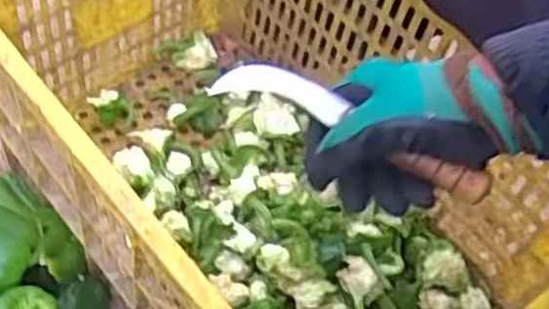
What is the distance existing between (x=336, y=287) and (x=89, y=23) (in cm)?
35.9

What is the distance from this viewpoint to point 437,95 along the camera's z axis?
449 millimetres

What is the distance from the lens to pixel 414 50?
716 millimetres

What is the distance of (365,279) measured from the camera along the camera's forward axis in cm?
73.2

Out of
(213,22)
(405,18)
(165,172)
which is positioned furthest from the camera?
(213,22)

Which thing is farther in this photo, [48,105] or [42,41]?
[42,41]

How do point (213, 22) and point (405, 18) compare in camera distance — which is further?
point (213, 22)

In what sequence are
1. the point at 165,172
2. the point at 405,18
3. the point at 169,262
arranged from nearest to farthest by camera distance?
the point at 169,262, the point at 405,18, the point at 165,172

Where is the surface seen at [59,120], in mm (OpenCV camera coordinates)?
(-151, -24, 515)

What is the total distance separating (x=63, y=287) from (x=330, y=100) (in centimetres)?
31.2

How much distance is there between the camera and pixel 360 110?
46.9 centimetres

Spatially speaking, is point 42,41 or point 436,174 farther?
point 42,41

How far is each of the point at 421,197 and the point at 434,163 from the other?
0.071 feet

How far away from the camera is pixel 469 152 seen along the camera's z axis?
470 millimetres

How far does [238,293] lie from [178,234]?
0.08 meters

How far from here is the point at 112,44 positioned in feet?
2.70

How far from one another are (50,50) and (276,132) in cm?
25.1

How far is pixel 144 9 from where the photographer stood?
805 millimetres

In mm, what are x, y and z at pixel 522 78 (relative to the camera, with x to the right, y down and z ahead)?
(130, -41, 430)

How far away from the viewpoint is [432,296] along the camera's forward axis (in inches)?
29.89

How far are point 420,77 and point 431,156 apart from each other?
5.2 cm

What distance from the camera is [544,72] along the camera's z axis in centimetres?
42.9

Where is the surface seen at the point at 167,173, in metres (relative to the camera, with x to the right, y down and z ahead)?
(-0.112, 0.020, 0.788)
